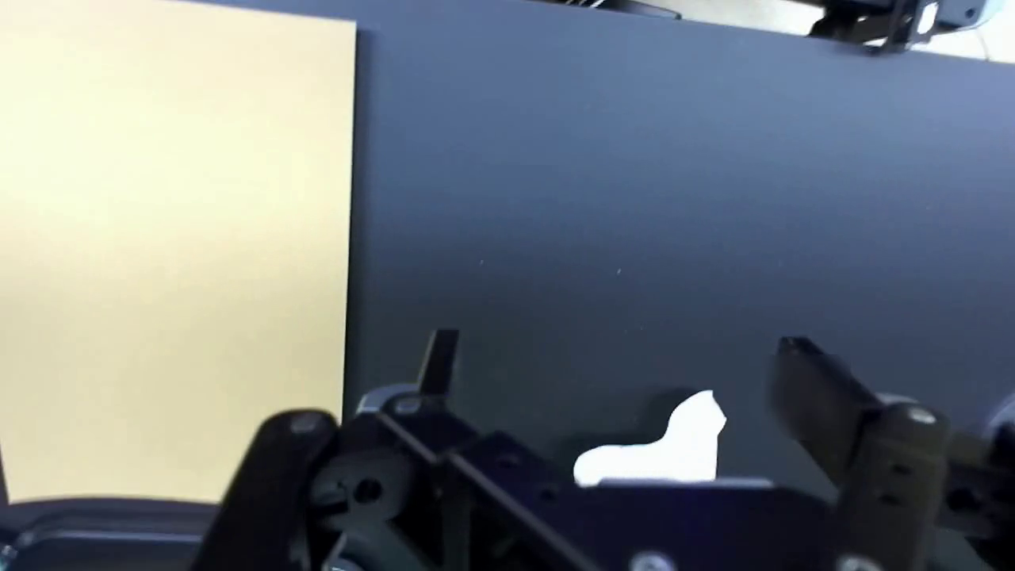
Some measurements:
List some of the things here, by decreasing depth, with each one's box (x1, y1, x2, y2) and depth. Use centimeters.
1. white cat-shaped object: [573, 390, 726, 486], 53.7 cm
2. beige rectangular board: [0, 0, 355, 500], 47.5 cm

